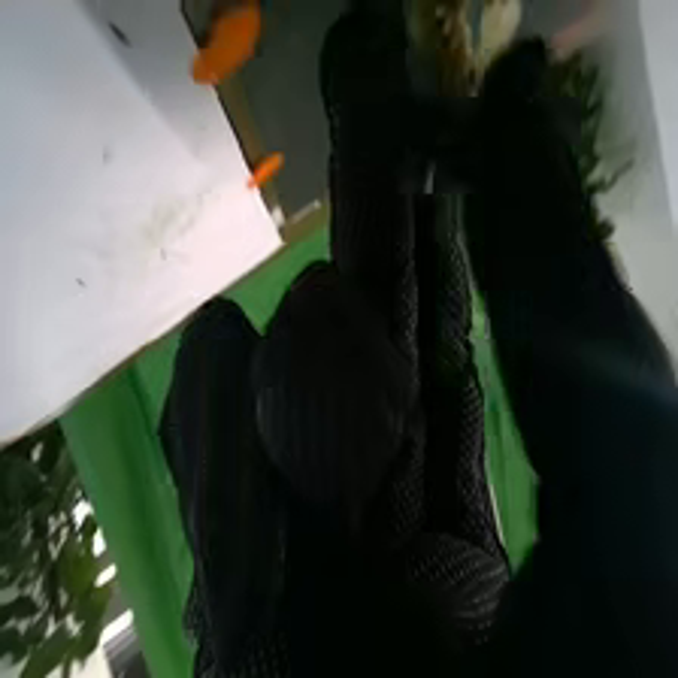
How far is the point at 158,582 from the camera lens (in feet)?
3.98

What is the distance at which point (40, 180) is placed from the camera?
0.10m

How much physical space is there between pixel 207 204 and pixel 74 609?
9.980ft

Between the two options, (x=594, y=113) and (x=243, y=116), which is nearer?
(x=243, y=116)

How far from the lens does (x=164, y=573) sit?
1219 millimetres

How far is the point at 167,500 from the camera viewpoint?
1228 mm

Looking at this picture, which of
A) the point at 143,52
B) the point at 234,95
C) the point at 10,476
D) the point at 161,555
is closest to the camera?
the point at 143,52

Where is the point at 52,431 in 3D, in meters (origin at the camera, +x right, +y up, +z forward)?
(-1.994, -0.368, 2.334)

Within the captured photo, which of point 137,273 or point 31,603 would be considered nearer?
point 137,273

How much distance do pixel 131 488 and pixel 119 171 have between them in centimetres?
132.5

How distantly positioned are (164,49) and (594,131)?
9.946 ft

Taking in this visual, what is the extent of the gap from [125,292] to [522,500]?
1.58 metres

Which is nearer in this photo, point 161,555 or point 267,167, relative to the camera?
point 267,167

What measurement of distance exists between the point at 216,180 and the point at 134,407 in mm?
1269

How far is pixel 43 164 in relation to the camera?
0.311 feet

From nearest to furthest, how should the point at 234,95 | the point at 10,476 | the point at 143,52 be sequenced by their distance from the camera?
the point at 143,52 → the point at 234,95 → the point at 10,476

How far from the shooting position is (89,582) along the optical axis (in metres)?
2.40

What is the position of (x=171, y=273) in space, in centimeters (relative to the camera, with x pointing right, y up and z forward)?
(-11.4, 2.3, 22.7)

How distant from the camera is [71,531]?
2.37m

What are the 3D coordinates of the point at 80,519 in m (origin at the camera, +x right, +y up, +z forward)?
(-1.845, -0.723, 2.384)

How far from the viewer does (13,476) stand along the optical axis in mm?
2252

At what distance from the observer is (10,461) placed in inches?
88.53

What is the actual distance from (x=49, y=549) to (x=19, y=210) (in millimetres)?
3044
